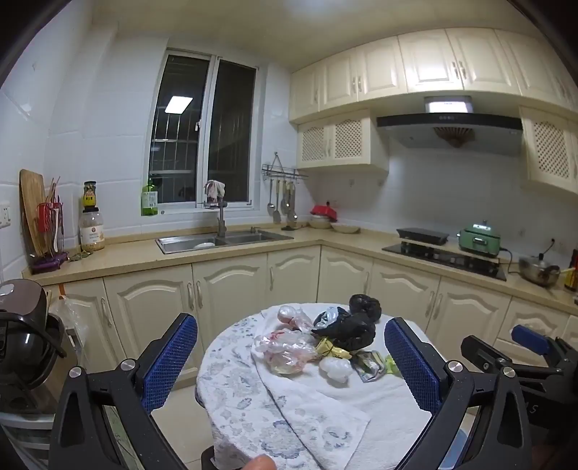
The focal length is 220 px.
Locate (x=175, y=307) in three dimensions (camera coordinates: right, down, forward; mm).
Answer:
(-579, 265, 1041)

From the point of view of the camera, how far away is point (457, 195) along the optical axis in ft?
4.316

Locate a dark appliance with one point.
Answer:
(25, 336)

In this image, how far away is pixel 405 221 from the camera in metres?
1.682

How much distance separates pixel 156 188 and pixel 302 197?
133.4 centimetres

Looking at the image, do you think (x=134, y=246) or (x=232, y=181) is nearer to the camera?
(x=134, y=246)

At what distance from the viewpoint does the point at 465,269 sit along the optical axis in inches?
39.24

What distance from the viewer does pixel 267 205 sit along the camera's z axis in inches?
78.19

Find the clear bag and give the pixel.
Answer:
(285, 353)

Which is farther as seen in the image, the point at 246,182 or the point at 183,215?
the point at 246,182

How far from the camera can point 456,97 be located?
33.31 inches

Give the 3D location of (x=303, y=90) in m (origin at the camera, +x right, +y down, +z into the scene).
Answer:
(0.118, -1.468, 1.700)

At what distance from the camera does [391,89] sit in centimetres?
111.7

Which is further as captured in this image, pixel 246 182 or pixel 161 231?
pixel 246 182

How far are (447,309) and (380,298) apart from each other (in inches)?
16.82

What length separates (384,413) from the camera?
0.358m

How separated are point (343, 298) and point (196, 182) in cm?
139.2

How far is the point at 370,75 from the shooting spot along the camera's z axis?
1198 millimetres

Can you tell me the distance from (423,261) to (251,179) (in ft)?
4.782
